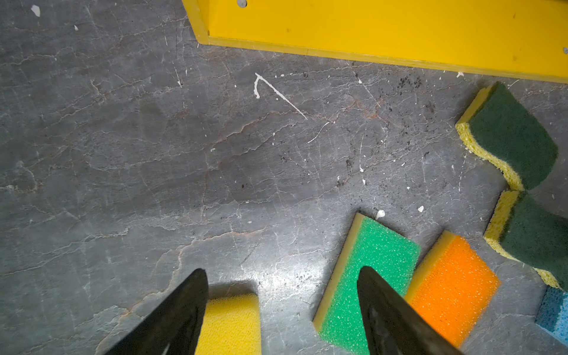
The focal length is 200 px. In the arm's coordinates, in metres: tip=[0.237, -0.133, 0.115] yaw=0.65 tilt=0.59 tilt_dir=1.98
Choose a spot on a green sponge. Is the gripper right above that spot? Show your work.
Green sponge: at (379, 251)
Spot straight below the gripper: (264, 235)
Gap right in the image ≈ 0.111 m
Gap up in the image ≈ -0.015 m
Image right, in the arm's axes = (cos(yaw), sin(yaw)) = (cos(0.65), sin(0.65)) = (0.796, 0.605)
Image up, in the arm's axes = (-sin(yaw), cos(yaw)) = (-0.605, 0.796)
Move = gap right × image right + gap up × image up = 0.111 × (0.796, 0.605) + (-0.015) × (-0.605, 0.796) = (0.097, 0.055) m
Goal = tip + move = (0.237, -0.133) + (0.097, 0.055) = (0.334, -0.078) m
Length of the move = √(0.097² + 0.055²) = 0.112 m
Lined up (within 0.02 m)? 0.112 ≥ 0.02, so no
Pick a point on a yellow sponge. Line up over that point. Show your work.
Yellow sponge: at (230, 325)
Spot straight below the gripper: (264, 235)
Gap right in the image ≈ -0.030 m
Gap up in the image ≈ -0.063 m
Image right, in the arm's axes = (cos(yaw), sin(yaw)) = (cos(0.65), sin(0.65)) = (0.796, 0.605)
Image up, in the arm's axes = (-sin(yaw), cos(yaw)) = (-0.605, 0.796)
Move = gap right × image right + gap up × image up = -0.030 × (0.796, 0.605) + (-0.063) × (-0.605, 0.796) = (0.014, -0.068) m
Goal = tip + move = (0.237, -0.133) + (0.014, -0.068) = (0.251, -0.201) m
Length of the move = √(0.014² + (-0.068)²) = 0.069 m
Lined up already (within 0.02 m)? 0.069 ≥ 0.02, so no
